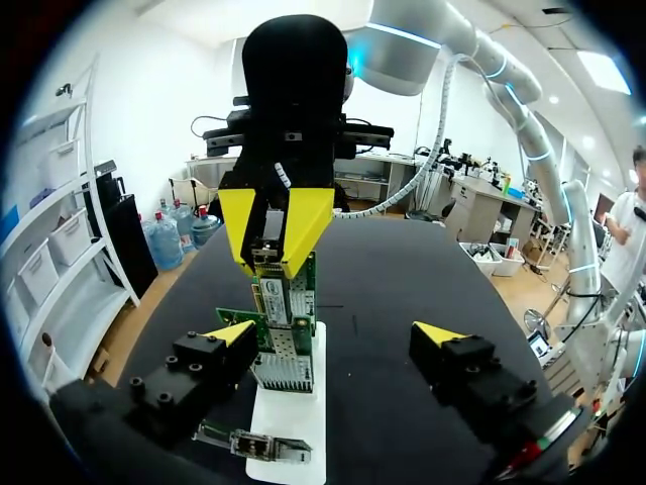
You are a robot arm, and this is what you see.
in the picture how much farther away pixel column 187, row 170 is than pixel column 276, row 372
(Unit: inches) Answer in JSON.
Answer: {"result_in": 77.0}
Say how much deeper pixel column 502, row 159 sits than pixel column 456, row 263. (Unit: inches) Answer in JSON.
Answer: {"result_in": 72.5}
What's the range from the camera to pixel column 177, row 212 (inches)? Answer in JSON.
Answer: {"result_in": 58.8}
